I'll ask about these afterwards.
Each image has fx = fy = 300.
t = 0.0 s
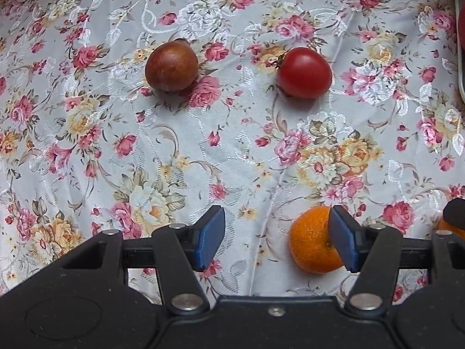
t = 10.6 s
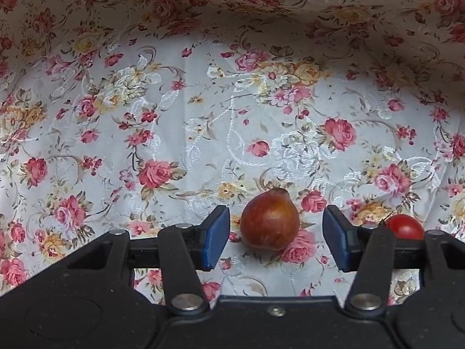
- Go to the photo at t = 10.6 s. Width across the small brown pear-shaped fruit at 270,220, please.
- 1.4 inches
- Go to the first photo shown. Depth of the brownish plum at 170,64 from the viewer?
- 6.8 inches
